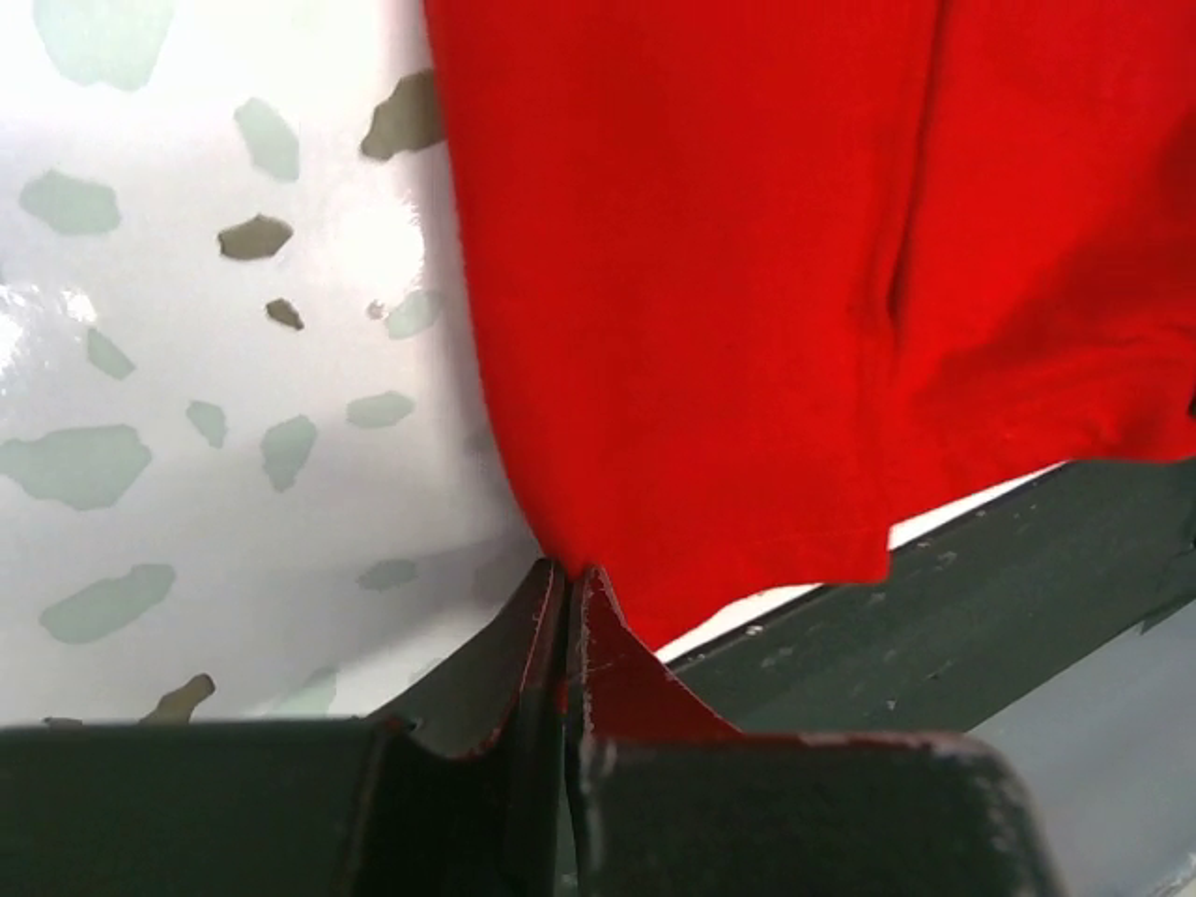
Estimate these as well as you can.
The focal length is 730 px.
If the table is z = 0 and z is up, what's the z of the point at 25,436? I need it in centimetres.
0.0 cm.

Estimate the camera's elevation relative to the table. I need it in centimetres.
12.6 cm.

